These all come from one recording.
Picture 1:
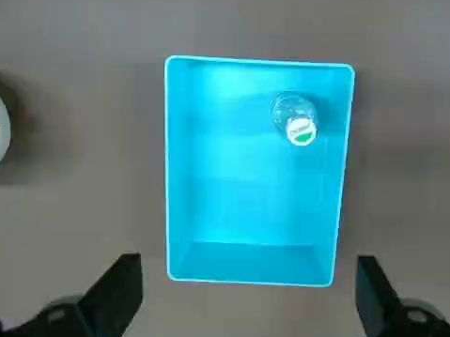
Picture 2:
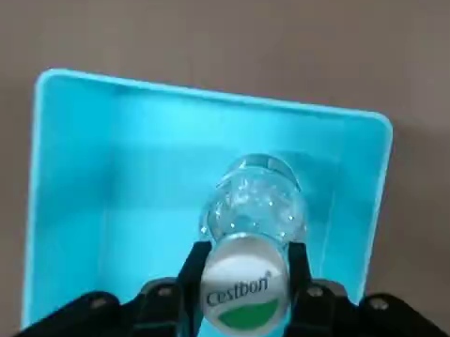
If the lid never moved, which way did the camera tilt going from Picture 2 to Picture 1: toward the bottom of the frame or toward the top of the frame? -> toward the bottom of the frame
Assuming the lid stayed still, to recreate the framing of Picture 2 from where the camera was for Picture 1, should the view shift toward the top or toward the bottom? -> toward the top
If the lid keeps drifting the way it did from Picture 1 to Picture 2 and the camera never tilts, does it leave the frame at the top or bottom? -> bottom
